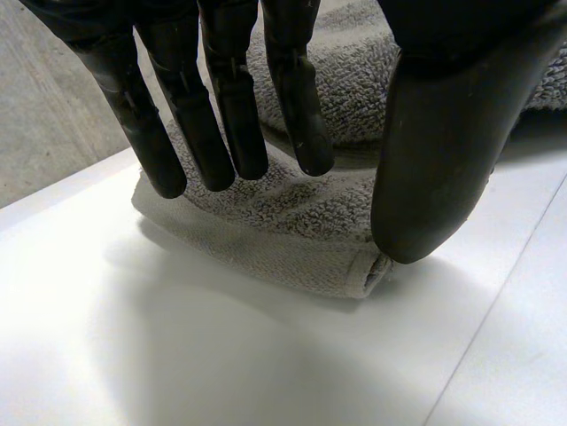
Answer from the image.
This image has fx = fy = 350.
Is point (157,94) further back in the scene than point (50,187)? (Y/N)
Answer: Y
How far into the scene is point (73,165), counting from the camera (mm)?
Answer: Its depth is about 490 millimeters.
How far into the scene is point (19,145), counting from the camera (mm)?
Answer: I'd estimate 448 millimeters.
